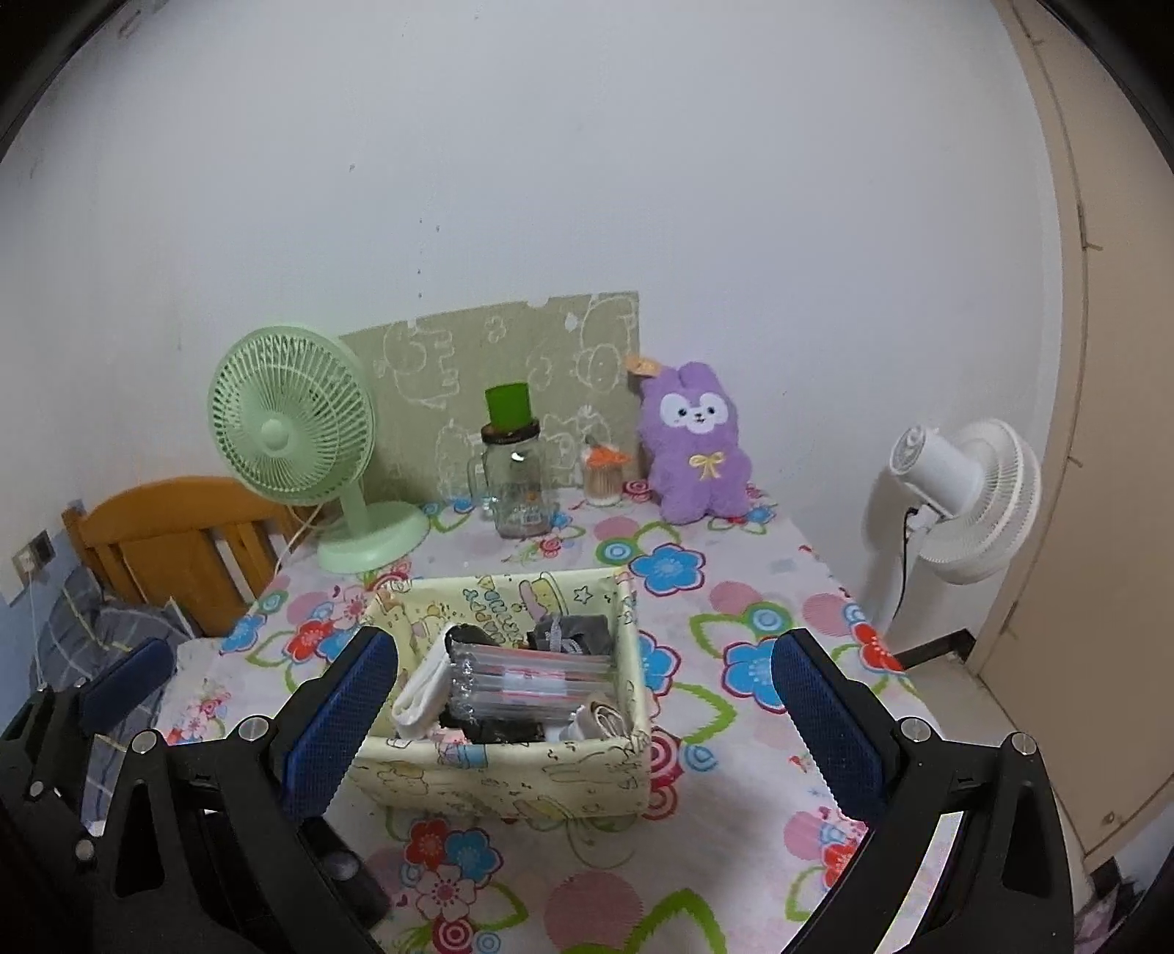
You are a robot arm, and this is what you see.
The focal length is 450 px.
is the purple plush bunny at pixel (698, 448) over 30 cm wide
Nope.
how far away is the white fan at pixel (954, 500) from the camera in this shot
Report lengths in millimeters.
533
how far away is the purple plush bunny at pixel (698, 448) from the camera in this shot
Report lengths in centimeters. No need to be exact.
54
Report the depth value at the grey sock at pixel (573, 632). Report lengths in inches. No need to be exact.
12
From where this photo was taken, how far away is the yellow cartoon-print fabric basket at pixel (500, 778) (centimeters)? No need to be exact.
21
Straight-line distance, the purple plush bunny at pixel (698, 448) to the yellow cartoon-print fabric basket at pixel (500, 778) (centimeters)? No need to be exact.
44
